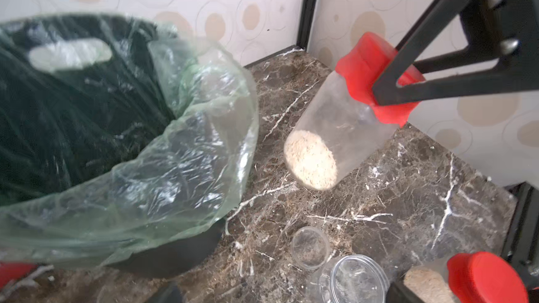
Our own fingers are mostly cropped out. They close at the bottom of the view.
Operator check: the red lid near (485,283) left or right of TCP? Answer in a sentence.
Compared with the jaws, the red lid near (485,283) is off to the right.
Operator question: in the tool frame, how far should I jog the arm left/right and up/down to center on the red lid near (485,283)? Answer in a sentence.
To center the red lid near (485,283) on the tool axis, the gripper moves 22.7 cm right and 11.6 cm down.
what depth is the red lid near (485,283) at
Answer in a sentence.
The red lid near (485,283) is at a depth of 23.1 cm.
